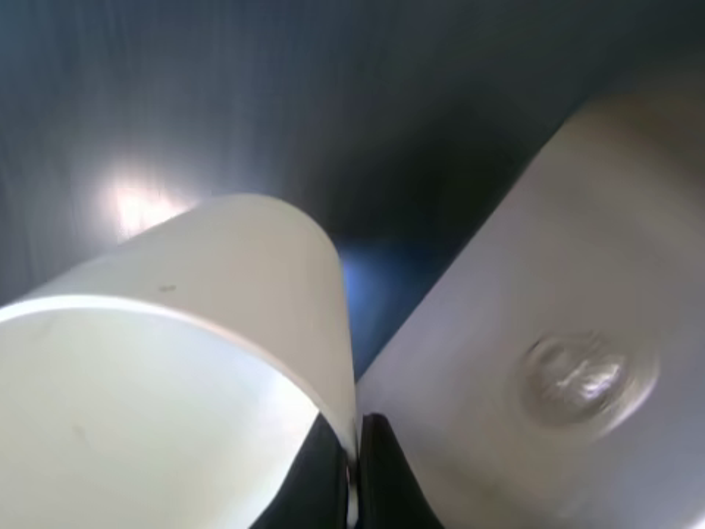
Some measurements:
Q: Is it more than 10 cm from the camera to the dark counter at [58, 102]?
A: Yep.
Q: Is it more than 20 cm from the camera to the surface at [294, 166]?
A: Yep.
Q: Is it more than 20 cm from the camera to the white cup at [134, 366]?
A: Nope.
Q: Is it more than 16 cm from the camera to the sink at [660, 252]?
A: Yep.
